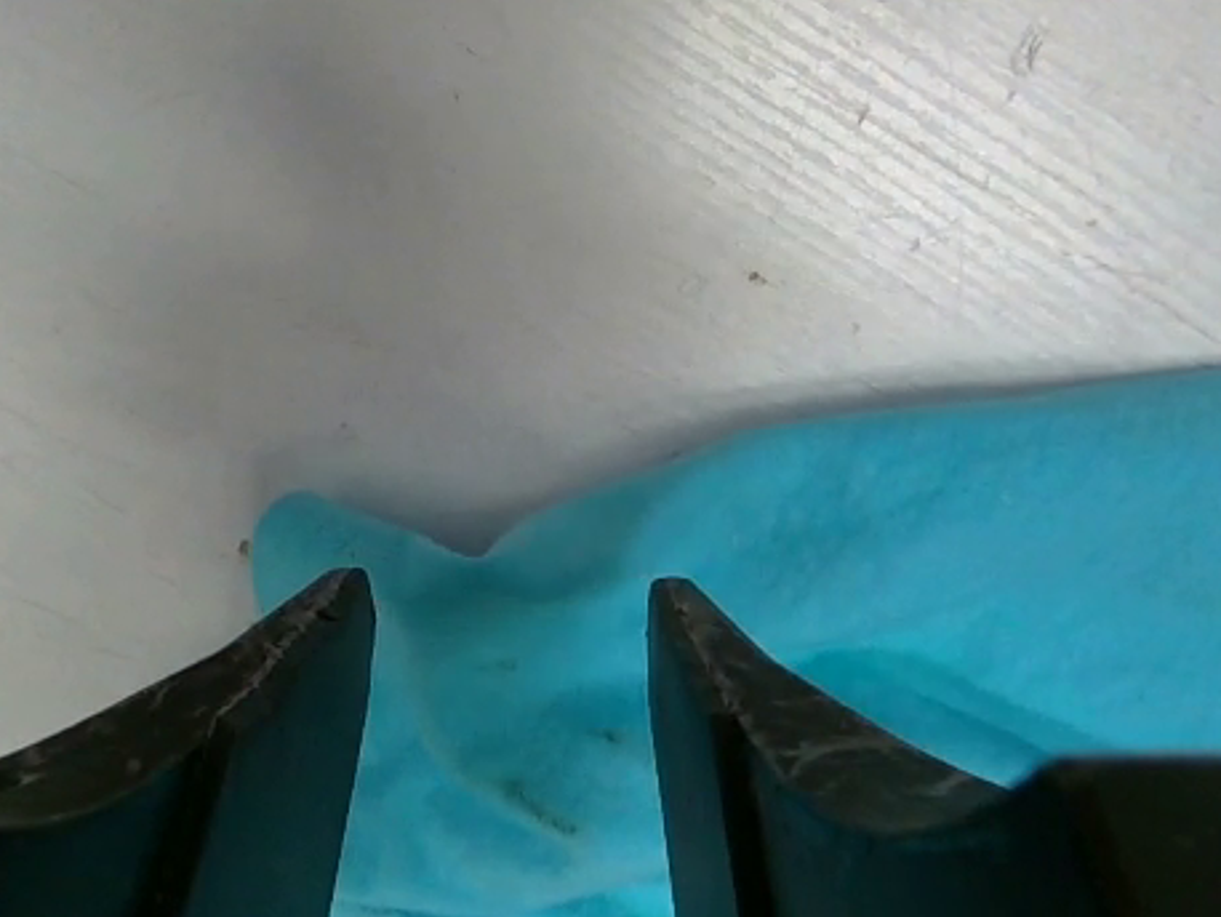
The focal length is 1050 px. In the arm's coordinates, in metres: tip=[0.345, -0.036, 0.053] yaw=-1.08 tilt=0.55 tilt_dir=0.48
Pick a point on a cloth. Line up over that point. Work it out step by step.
Cloth: at (1163, 563)
Going straight down, the gripper lands at: (513, 502)
Error right in the picture ≈ 0.115 m
Error up in the picture ≈ -0.009 m
Picture right, in the arm's axes = (cos(yaw), sin(yaw)) = (cos(-1.08), sin(-1.08)) = (0.471, -0.882)
Picture up, in the arm's axes = (-sin(yaw), cos(yaw)) = (0.882, 0.471)
Move = error right * picture right + error up * picture up = 0.115 * (0.471, -0.882) + (-0.009) * (0.882, 0.471) = (0.046, -0.106) m
Goal = tip + move = (0.345, -0.036) + (0.046, -0.106) = (0.391, -0.142) m
Length of the move = sqrt(0.046^2 + (-0.106)^2) = 0.116 m
Already lined up (within 0.02 m)? 0.116 >= 0.02, so no
